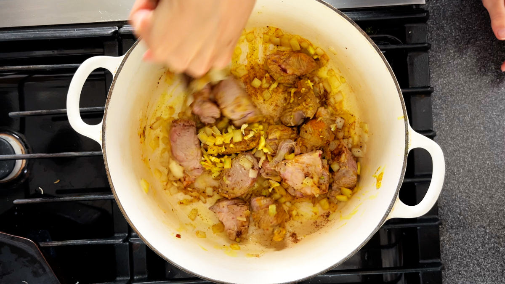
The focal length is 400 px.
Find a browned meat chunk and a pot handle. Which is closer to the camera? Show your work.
Browned meat chunk: at (186, 147), depth ≈ 42.7 cm
Pot handle: at (434, 179), depth ≈ 35.2 cm
Comparison: 35.2 < 42.7
Closer: pot handle
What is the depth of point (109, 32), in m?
0.394
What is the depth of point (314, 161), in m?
0.409
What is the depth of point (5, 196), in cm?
41.7
